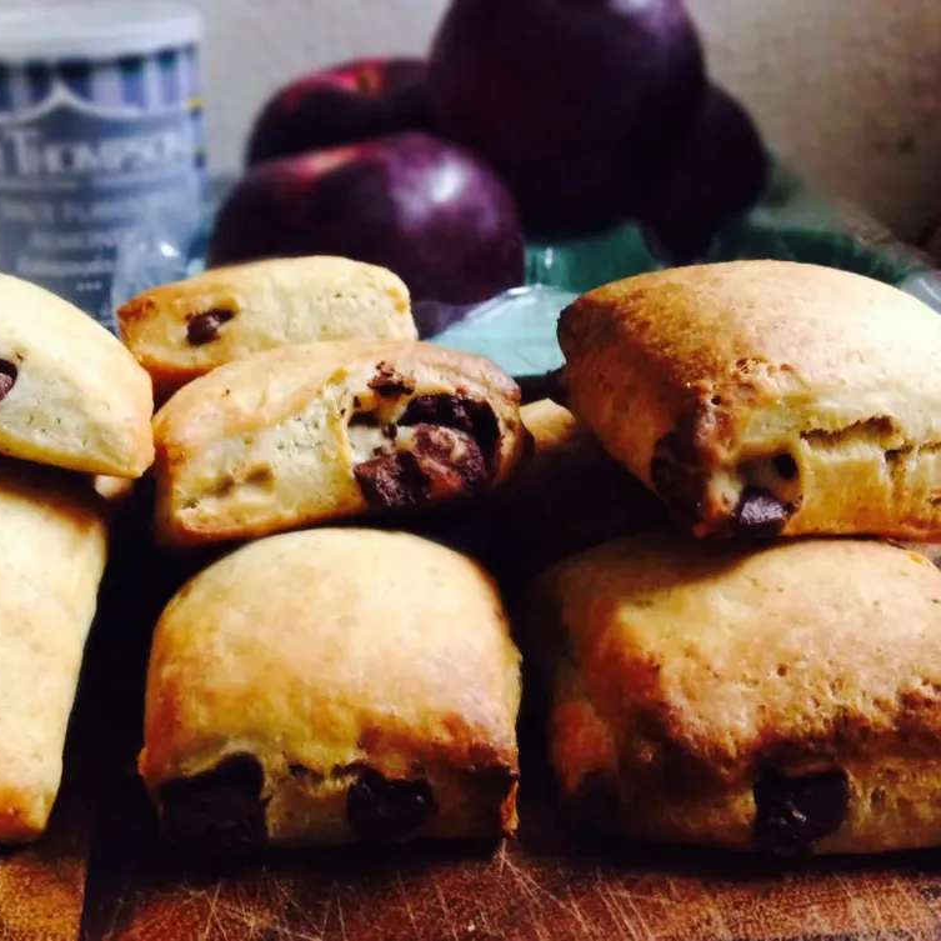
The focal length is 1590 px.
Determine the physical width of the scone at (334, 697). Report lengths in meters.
About 0.056 meters.

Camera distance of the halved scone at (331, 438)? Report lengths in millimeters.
About 268 millimeters.

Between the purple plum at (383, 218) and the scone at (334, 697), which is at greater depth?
The purple plum.

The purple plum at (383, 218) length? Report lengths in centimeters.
About 7.1 centimeters.

